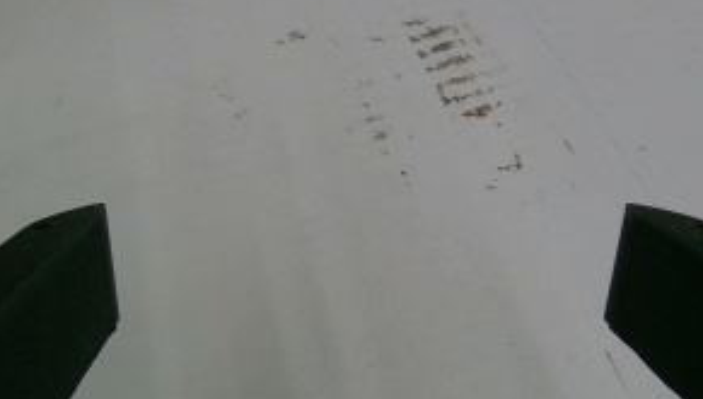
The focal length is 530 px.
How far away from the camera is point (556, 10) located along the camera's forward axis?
1.045ft

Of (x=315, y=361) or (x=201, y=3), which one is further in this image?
(x=201, y=3)

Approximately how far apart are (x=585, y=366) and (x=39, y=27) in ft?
0.99

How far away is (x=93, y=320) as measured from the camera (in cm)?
8.2

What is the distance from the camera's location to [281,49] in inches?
10.80

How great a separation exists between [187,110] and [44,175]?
70 millimetres

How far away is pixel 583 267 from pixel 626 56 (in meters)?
0.14

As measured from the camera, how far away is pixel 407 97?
27.1cm

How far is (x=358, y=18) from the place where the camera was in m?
0.29

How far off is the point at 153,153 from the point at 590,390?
209mm

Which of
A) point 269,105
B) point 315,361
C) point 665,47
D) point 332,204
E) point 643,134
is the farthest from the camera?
point 665,47

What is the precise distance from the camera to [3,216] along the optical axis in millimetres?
211

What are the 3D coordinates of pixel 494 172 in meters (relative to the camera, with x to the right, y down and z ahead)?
(0.068, -0.013, 0.257)

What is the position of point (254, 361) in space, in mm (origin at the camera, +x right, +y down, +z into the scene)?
(-37, 62, 200)

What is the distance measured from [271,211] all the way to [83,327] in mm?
152

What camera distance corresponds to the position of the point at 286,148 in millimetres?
246

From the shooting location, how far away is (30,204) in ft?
0.71

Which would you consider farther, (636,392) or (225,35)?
(225,35)

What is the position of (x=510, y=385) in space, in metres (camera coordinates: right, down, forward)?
(0.062, 0.072, 0.210)

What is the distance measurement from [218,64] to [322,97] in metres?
0.06

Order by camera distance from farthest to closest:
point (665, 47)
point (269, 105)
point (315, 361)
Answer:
point (665, 47) → point (269, 105) → point (315, 361)

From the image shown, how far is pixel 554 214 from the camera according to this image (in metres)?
0.25

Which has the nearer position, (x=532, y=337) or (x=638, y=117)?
(x=532, y=337)
